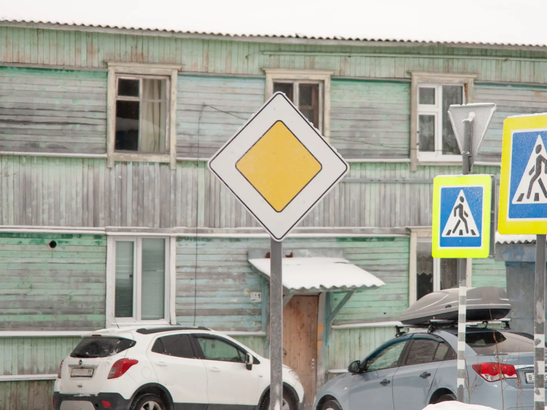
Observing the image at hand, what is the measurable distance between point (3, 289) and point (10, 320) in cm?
57

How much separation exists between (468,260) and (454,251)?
20344 mm

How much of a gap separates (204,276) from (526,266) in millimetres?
10359

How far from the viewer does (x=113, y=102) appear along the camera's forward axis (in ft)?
110

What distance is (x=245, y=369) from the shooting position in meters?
28.2

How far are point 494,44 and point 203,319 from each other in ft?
26.1

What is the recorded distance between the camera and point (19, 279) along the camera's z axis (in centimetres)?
3270

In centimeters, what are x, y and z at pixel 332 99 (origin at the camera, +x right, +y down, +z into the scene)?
(117, -209, 3558)

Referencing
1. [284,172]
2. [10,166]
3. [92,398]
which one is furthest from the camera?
[10,166]

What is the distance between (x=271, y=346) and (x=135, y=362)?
17.6 meters

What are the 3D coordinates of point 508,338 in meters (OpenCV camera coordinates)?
(2.83, 1.62, 21.78)

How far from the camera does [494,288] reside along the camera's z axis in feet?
77.1

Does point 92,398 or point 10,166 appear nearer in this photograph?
point 92,398

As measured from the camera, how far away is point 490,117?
18.1 m

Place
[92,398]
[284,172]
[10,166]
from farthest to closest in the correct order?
[10,166]
[92,398]
[284,172]

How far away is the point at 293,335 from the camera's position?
117ft

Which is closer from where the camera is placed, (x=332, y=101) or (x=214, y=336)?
(x=214, y=336)

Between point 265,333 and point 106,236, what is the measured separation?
3.81m

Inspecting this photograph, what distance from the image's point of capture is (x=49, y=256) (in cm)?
3299

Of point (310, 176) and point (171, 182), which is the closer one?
point (310, 176)

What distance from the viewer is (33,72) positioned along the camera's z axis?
3283 centimetres

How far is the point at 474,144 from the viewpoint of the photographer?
60.8ft

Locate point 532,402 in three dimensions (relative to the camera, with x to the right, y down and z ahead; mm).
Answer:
(2865, 2181, 19954)
